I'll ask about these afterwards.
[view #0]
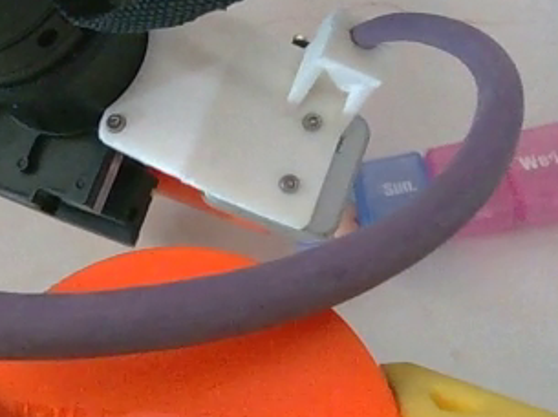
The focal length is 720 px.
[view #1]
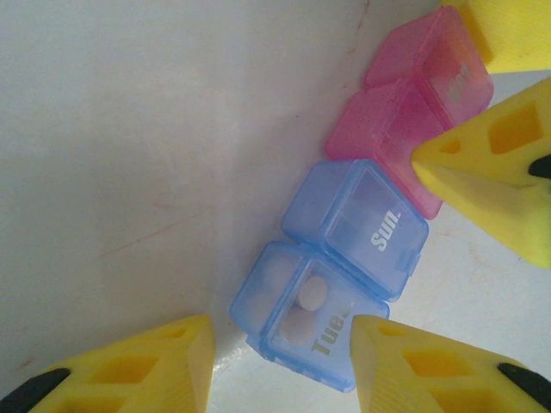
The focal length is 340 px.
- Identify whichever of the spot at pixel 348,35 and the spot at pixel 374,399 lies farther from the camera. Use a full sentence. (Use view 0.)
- Of the spot at pixel 348,35 and the spot at pixel 374,399, the one with the larger depth is the spot at pixel 348,35.
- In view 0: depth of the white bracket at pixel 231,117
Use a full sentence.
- Looking through the camera, the white bracket at pixel 231,117 is about 21.0 cm away.
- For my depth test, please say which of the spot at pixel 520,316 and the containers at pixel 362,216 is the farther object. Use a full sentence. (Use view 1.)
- Of the spot at pixel 520,316 and the containers at pixel 362,216, the one sitting further away is the spot at pixel 520,316.
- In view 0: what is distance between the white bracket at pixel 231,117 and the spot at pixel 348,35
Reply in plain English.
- Straight-line distance, the white bracket at pixel 231,117 to the spot at pixel 348,35: 4.1 cm.
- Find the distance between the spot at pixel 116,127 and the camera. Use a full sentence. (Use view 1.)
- The spot at pixel 116,127 appears at a camera distance of 8.1 cm.
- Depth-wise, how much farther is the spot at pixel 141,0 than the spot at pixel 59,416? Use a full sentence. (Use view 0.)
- With the spot at pixel 59,416 set to zero depth, the spot at pixel 141,0 sits at 6.0 cm.
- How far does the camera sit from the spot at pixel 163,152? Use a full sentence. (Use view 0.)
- Seen from the camera, the spot at pixel 163,152 lies at a depth of 20.8 cm.
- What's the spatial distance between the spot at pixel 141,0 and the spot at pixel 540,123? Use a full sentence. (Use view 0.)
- From the spot at pixel 141,0 to the spot at pixel 540,123 it is 25.0 cm.
